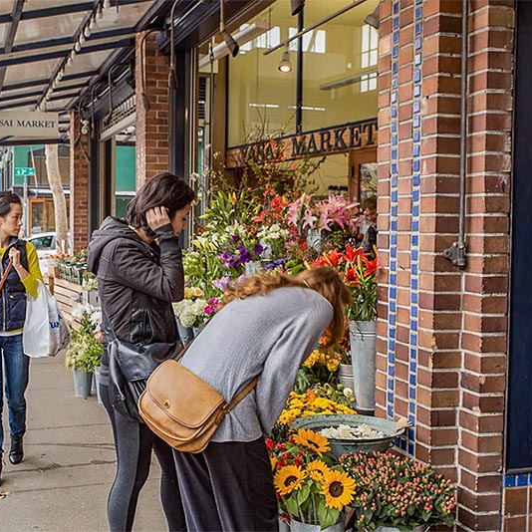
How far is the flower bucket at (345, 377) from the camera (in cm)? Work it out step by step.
Edge pixels: (345, 363), (346, 389)
True size ≈ 14.5 cm
Apparent size = √((346 - 345)² + (389 - 363)²) = 26 px
Focal length ≈ 800 px
Depth = focal length × true size / apparent size = 800 × 14.5 / 26 = 446.2 cm
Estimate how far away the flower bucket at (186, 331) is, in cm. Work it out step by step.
Edge pixels: (179, 318), (186, 347)
True size ≈ 22.2 cm
Apparent size = √((186 - 179)² + (347 - 318)²) = 30 px
Depth = focal length × true size / apparent size = 800 × 22.2 / 30 = 592.0 cm
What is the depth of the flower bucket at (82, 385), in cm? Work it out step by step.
Edge pixels: (82, 370), (82, 398)
True size ≈ 25.0 cm
Apparent size = 398 - 370 = 28 px
Depth = focal length × true size / apparent size = 800 × 25.0 / 28 = 714.3 cm
